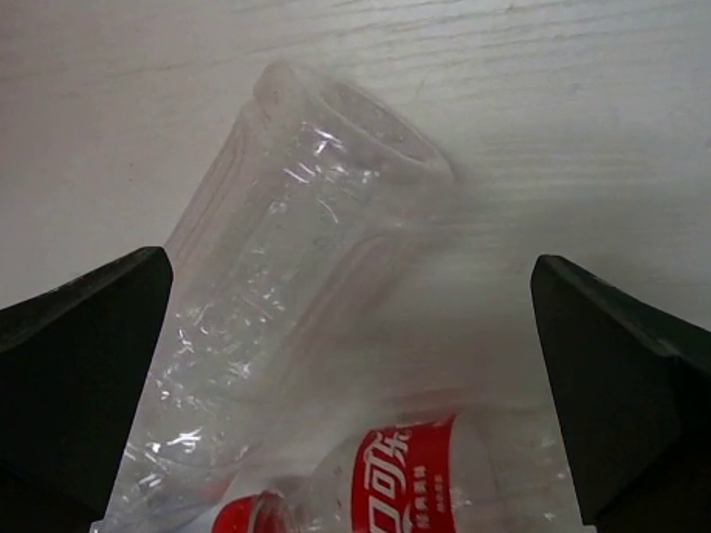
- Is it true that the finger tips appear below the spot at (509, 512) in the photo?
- No.
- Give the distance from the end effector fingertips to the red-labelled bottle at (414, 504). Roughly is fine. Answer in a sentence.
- The red-labelled bottle at (414, 504) is located 0.07m from the end effector's fingertips.
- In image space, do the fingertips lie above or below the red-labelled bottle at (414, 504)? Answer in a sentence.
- In the photo, the fingertips are above the red-labelled bottle at (414, 504).
